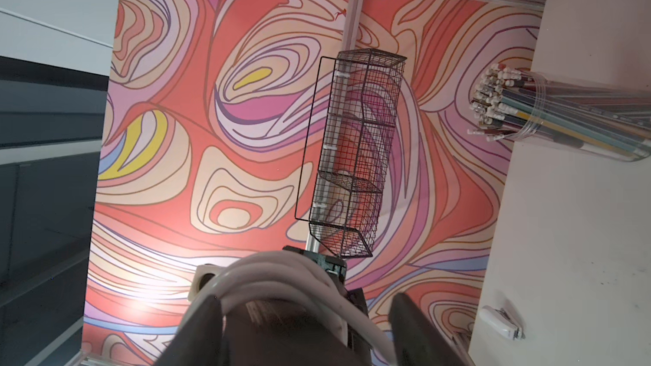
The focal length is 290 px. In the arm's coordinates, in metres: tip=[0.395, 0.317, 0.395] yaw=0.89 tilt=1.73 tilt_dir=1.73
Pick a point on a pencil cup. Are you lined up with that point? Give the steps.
Pencil cup: at (597, 119)
Where the gripper would land if it went straight down: right of the image
Gap right in the image ≈ 0.222 m, after correcting for the viewing angle (in raw pixels, the point is left of the landing spot)
Gap up in the image ≈ 0.214 m
Image right, in the arm's axes = (cos(yaw), sin(yaw)) = (cos(0.89), sin(0.89)) = (0.629, 0.777)
Image up, in the arm's axes = (-sin(yaw), cos(yaw)) = (-0.777, 0.629)
Move = gap right × image right + gap up × image up = 0.222 × (0.629, 0.777) + 0.214 × (-0.777, 0.629) = (-0.027, 0.307) m
Target = tip + move = (0.395, 0.317) + (-0.027, 0.307) = (0.368, 0.624) m
Length of the move = √((-0.027)² + 0.307²) = 0.308 m
Lined up (within 0.02 m)? 0.308 ≥ 0.02, so no
